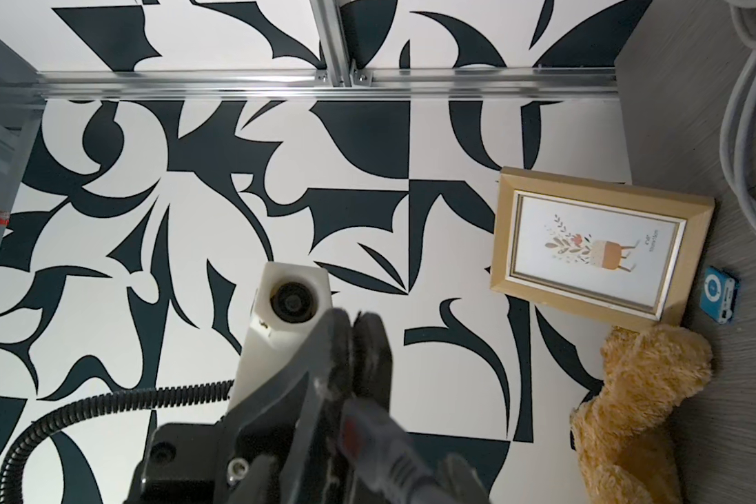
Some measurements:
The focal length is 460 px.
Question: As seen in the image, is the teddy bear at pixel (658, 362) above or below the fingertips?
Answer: The teddy bear at pixel (658, 362) appears above the fingertips in the image.

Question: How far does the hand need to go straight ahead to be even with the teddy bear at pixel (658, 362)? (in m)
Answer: Something like 0.262 m.

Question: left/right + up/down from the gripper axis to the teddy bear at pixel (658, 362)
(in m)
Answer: The gripper should go 0.266 m to the right and 0.216 m down.

